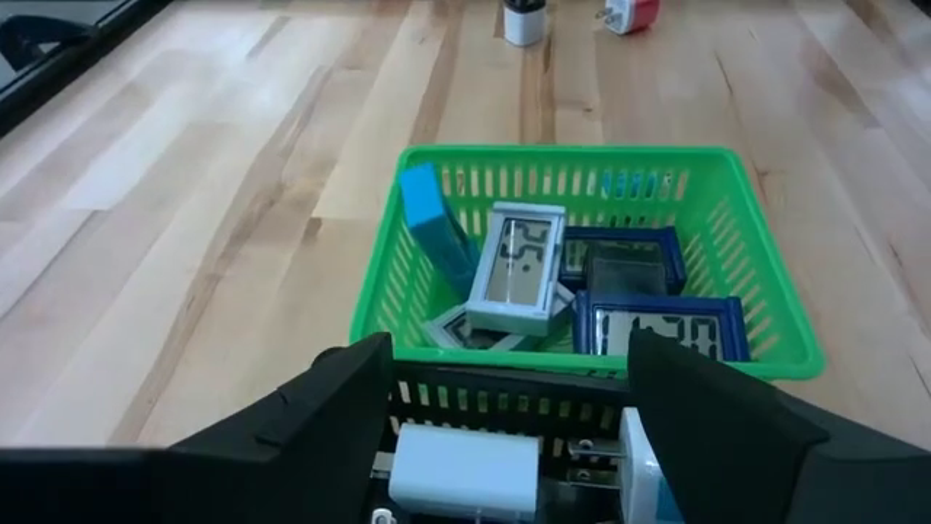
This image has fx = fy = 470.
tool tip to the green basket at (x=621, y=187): 14.4 centimetres.
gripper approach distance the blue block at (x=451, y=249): 9.4 centimetres.
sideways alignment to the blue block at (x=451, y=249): 1.8 centimetres to the left.
